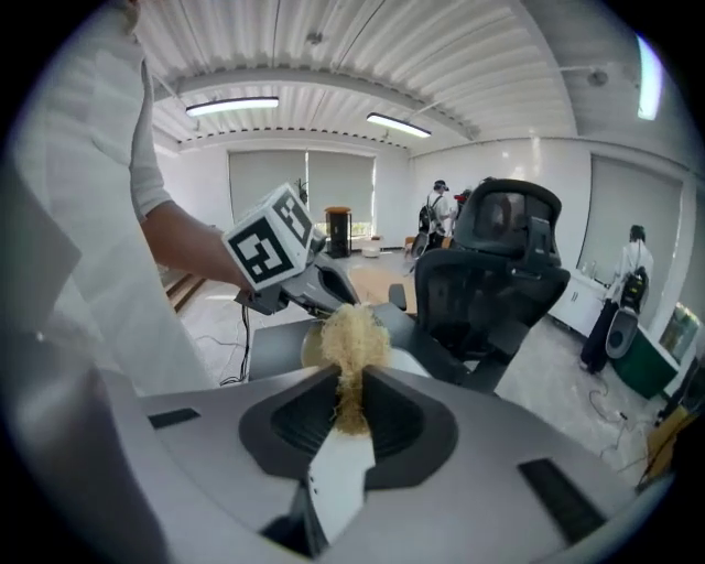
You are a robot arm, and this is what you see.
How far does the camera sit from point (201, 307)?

171.0 cm

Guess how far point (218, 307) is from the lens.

175.0 cm

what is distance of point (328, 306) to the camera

19.3 cm

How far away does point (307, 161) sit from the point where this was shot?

297.2 cm

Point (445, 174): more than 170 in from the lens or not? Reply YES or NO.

NO

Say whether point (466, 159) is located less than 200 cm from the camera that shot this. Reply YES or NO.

NO

